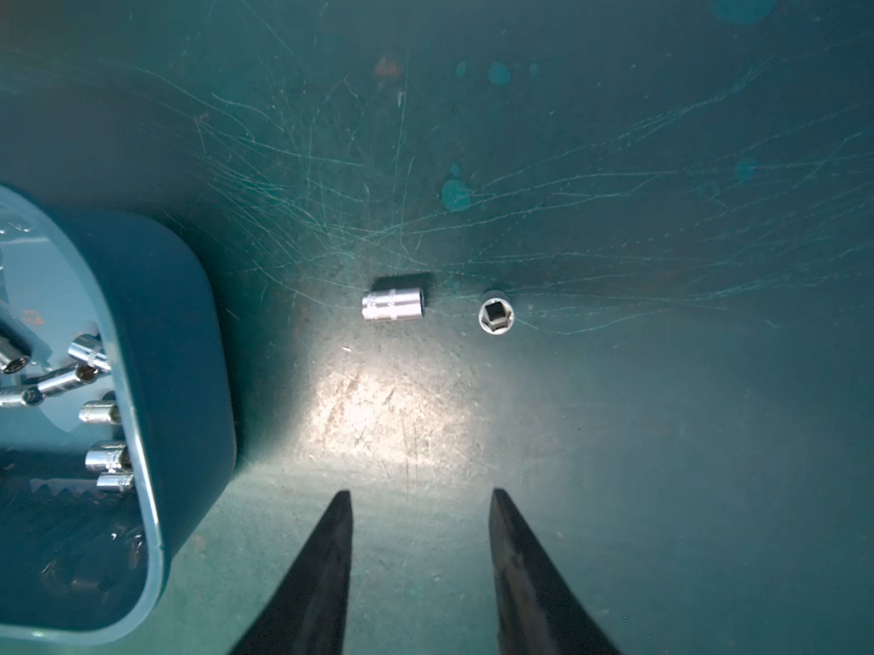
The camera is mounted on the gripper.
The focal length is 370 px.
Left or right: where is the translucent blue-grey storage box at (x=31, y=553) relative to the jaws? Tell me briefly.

Should be left.

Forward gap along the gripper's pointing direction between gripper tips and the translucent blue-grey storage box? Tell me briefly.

4.9cm from the fingertips.

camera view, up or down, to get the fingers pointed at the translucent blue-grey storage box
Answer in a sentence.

Head down to aim at the translucent blue-grey storage box.

